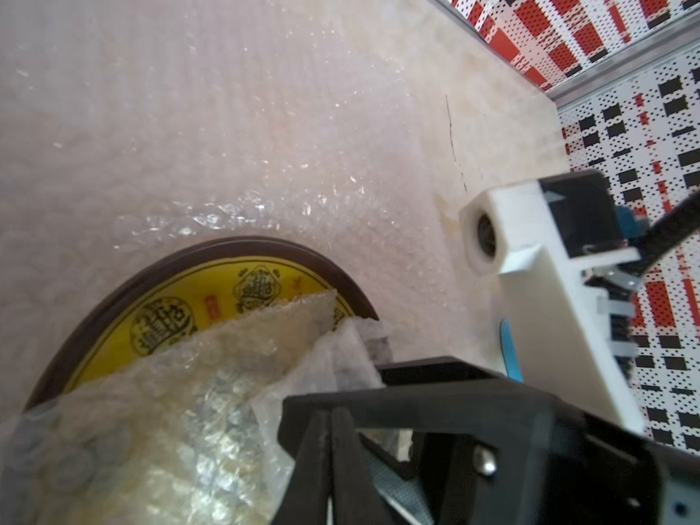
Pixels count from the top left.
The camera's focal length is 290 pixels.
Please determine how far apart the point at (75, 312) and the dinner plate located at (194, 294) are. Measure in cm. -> 3.9 centimetres
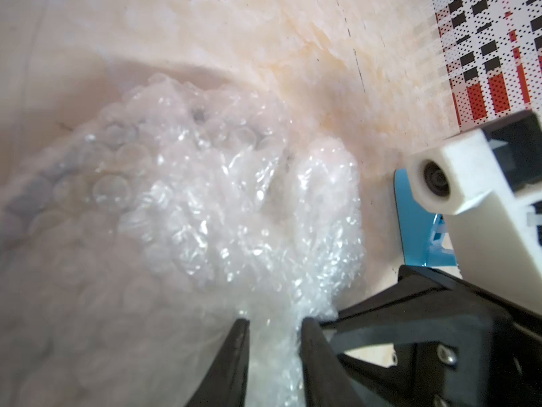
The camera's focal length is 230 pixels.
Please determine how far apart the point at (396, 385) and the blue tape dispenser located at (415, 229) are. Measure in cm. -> 15.4 centimetres
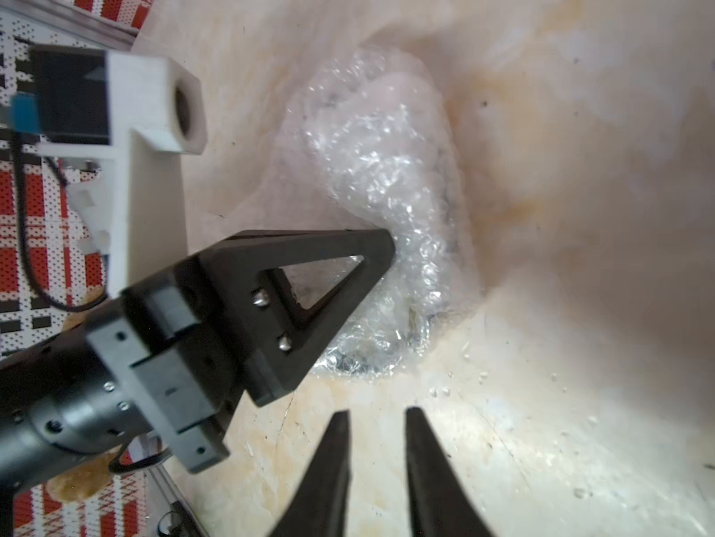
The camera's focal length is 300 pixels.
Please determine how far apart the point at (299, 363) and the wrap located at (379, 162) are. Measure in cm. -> 8.8 centimetres
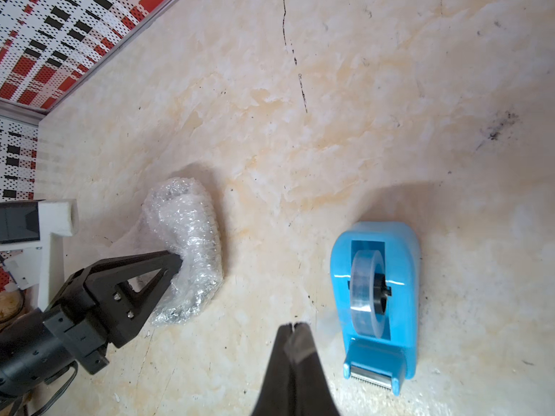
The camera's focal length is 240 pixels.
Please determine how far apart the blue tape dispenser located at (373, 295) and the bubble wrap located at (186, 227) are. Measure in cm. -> 19.9 centimetres
